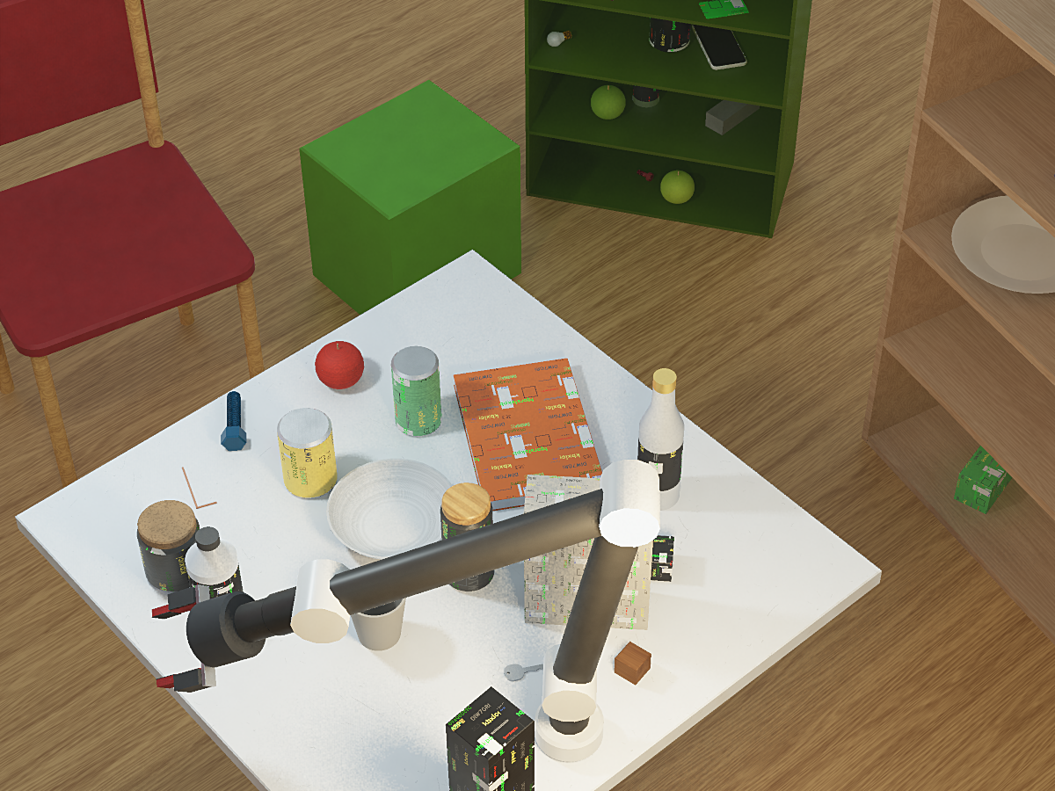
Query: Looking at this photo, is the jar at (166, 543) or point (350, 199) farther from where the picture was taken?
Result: point (350, 199)
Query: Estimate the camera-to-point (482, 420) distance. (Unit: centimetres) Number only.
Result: 292
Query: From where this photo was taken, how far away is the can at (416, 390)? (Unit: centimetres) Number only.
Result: 285
